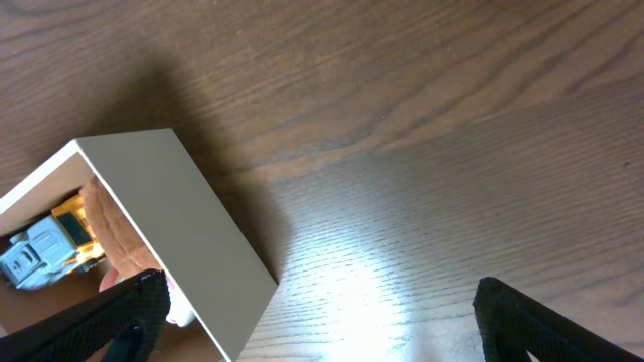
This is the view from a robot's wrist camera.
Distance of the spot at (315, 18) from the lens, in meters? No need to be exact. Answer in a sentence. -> The depth of the spot at (315, 18) is 0.26 m.
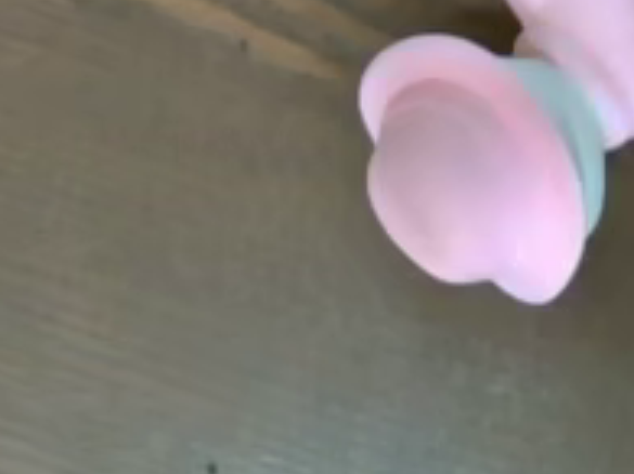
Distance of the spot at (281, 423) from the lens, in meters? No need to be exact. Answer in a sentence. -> The depth of the spot at (281, 423) is 0.27 m.
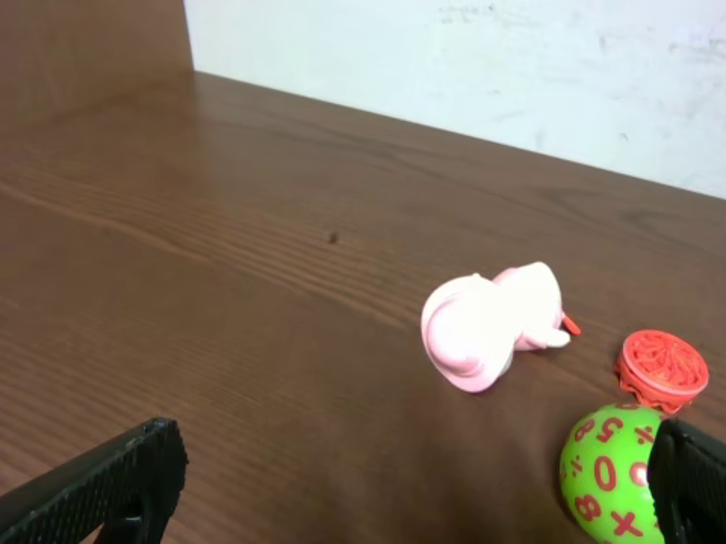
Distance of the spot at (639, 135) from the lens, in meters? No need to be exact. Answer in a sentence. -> The depth of the spot at (639, 135) is 0.51 m.
